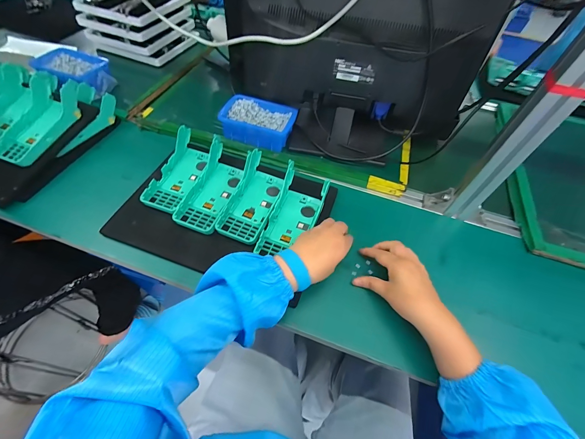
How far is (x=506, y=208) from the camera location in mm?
560

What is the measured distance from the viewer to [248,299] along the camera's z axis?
1.015ft

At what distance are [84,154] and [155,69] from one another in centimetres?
35.0

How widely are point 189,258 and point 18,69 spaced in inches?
21.46

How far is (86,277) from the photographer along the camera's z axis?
2.193 ft

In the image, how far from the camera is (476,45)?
454mm

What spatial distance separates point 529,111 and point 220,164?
48.8 cm

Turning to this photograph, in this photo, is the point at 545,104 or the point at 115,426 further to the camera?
the point at 545,104

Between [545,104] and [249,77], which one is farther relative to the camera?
[249,77]

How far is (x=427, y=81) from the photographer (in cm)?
48.6

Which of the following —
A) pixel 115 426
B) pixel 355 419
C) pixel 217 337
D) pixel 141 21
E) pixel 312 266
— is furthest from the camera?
pixel 141 21

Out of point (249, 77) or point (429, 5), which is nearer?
point (429, 5)

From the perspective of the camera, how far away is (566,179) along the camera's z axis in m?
1.09

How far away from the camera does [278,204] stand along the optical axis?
48.5 cm

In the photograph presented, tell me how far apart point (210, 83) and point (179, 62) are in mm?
189

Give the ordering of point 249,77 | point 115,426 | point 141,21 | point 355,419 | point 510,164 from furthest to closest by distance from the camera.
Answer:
point 141,21 → point 249,77 → point 355,419 → point 510,164 → point 115,426

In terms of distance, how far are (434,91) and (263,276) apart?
0.45 meters

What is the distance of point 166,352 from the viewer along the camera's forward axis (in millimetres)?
289

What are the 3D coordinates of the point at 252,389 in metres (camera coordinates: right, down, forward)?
(-0.075, 0.319, 0.514)

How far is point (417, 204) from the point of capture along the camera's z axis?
0.55m

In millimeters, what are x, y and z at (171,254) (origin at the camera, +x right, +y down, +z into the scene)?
(-211, 61, 478)

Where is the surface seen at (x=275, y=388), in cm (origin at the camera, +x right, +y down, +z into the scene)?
(-3.2, 31.7, 51.4)

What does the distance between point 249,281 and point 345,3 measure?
18.34 inches
